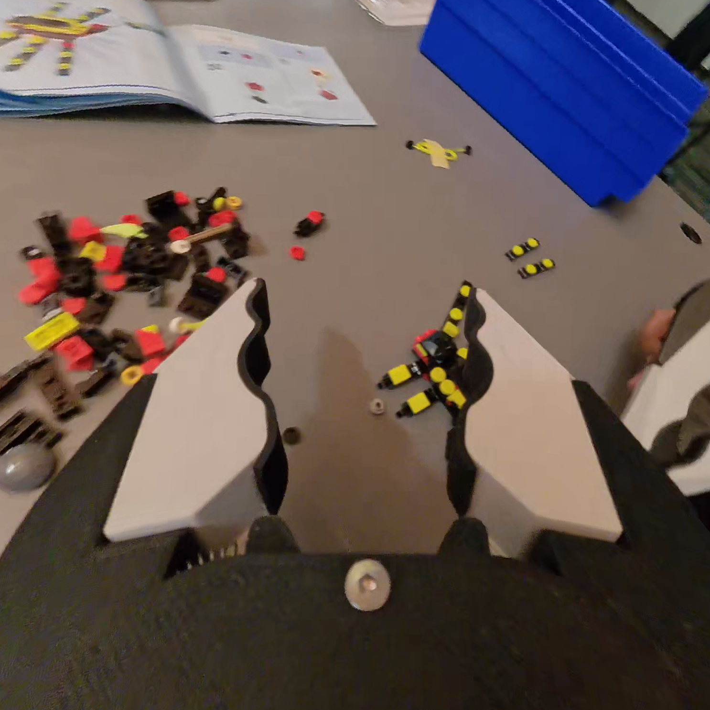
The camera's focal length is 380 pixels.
Q1. Estimate the camera's range to the spot at pixel <651, 382>. I need it in centimetres. Return JSON.
A1. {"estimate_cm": 19.0}

Q2. What distance is the spot at pixel <199, 51> from the camera at, in centimetres? Return JSON.
A2. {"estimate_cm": 26.8}

Q3. What's the depth to the spot at pixel <395, 84>, in centimetres? Return JSON.
A3. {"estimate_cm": 35.4}

Q4. Guess how far the spot at pixel <306, 202> is from the lens. I need it in centimetres. Return JSON.
A4. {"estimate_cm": 25.0}

Q5. What's the depth to the spot at pixel <138, 125>, in centimetres? Return JSON.
A5. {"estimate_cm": 22.7}

